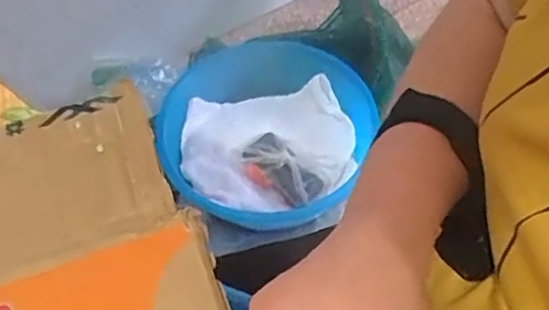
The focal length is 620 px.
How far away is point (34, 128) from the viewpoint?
40.2 centimetres

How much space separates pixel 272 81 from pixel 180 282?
100.1 centimetres

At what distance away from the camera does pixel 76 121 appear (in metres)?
0.403

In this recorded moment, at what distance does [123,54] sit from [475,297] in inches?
45.35

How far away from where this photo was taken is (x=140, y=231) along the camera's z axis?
357mm

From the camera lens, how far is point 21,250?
35.1 centimetres

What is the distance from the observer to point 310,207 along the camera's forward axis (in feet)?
3.541

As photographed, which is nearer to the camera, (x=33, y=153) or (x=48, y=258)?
(x=48, y=258)

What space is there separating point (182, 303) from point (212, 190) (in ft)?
2.817

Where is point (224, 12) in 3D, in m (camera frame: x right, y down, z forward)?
(-0.118, -0.334, 1.447)

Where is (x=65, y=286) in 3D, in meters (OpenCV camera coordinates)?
(-0.114, 0.071, 0.340)

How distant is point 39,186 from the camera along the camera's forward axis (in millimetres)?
378

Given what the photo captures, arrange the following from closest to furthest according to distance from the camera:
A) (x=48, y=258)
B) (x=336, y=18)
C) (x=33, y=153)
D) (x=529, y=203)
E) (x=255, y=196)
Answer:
(x=529, y=203)
(x=48, y=258)
(x=33, y=153)
(x=255, y=196)
(x=336, y=18)

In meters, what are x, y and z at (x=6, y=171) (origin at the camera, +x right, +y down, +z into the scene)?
(-0.169, 0.010, 0.388)

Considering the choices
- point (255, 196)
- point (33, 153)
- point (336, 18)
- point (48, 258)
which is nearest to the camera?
point (48, 258)

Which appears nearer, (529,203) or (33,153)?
(529,203)

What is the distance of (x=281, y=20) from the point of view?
1.538 metres

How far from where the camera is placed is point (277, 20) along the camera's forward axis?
1533 millimetres

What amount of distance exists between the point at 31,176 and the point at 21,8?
0.819 meters

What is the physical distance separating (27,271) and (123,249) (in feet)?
0.174

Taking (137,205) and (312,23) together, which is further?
(312,23)

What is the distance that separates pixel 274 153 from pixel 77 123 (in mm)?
787

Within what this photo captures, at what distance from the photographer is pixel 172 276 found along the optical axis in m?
0.343
